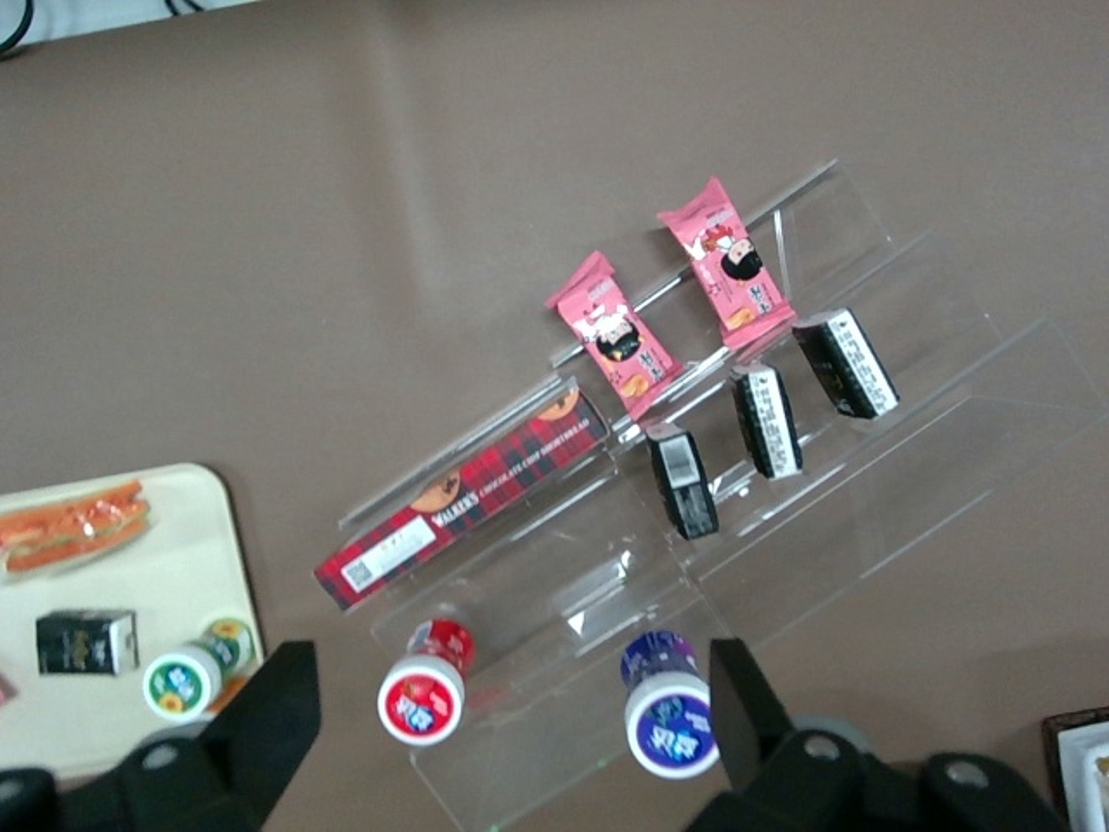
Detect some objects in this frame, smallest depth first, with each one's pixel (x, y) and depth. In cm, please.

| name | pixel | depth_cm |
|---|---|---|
| white bottle green lid | [667, 715] | 36.9 |
| white bottle green lid | [421, 699] | 43.1 |
| small black box | [853, 377] | 43.8 |
| small black box | [763, 406] | 44.0 |
| small black box | [678, 467] | 44.4 |
| red plaid cookie box | [562, 435] | 47.6 |
| pink snack packet | [747, 302] | 51.2 |
| pink snack packet | [602, 318] | 51.3 |
| packaged hot dog | [35, 538] | 52.2 |
| white bottle green lid | [181, 683] | 52.5 |
| small black box | [68, 642] | 58.2 |
| clear acrylic display stand | [551, 591] | 59.5 |
| white tray | [184, 574] | 60.4 |

